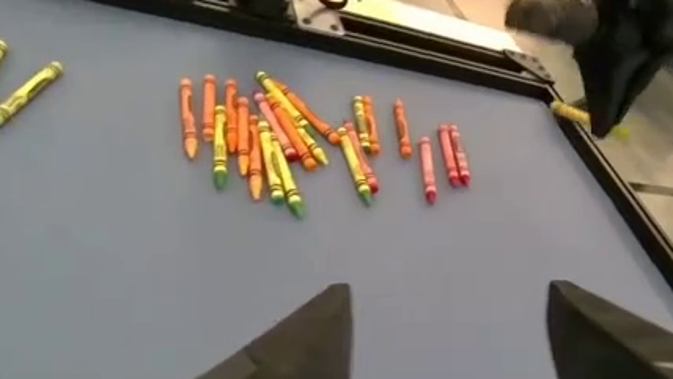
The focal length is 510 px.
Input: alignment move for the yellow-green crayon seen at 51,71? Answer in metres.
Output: 0.262 left; 0.031 up
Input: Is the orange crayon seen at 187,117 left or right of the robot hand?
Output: left
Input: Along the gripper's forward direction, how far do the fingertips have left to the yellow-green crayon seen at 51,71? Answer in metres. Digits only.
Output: 0.284
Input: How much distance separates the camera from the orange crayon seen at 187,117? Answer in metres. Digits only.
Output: 0.387
